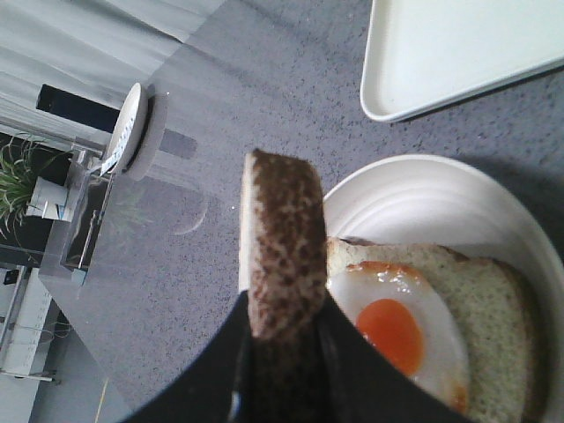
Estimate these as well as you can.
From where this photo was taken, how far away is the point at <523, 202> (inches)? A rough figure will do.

8 in

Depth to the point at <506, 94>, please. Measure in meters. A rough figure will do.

0.22 m

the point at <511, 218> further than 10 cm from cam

yes

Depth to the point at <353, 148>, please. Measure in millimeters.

307 mm

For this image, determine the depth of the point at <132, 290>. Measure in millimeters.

658 mm

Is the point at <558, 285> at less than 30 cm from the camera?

yes

